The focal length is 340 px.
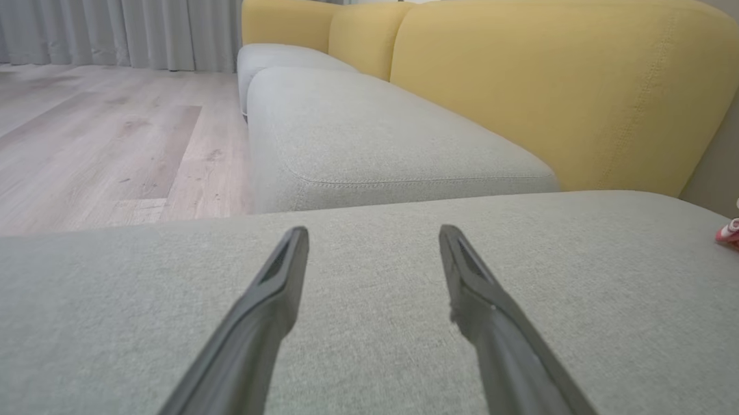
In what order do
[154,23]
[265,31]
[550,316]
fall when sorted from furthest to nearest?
[154,23], [265,31], [550,316]

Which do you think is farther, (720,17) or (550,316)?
(720,17)

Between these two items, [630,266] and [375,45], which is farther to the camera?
[375,45]

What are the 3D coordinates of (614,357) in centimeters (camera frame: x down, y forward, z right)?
(8.7, 18.7, 14.2)

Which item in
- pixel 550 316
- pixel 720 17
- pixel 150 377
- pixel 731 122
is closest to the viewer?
pixel 150 377

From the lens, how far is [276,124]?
2.264 feet

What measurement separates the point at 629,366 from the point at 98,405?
0.879 ft

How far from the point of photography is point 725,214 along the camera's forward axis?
66.6 cm

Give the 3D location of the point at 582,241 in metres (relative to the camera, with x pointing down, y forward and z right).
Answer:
(0.032, 0.310, 0.200)

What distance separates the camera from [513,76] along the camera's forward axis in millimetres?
819

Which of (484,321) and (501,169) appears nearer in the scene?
(484,321)

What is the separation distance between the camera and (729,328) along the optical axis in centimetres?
22.1

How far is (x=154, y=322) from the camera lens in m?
0.18

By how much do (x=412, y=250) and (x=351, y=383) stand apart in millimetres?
127

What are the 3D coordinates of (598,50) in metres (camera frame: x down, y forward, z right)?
(-0.300, 0.623, 0.437)

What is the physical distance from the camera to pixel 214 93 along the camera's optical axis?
7.635 ft

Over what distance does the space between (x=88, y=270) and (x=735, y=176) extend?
3.409ft

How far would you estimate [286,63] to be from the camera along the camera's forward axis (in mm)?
1462

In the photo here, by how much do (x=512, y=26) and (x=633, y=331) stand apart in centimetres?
84.0

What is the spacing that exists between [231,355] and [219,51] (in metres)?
3.60

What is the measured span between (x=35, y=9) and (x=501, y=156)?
3.72 metres

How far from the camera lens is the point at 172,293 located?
0.663 ft

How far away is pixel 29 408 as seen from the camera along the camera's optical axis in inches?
5.23
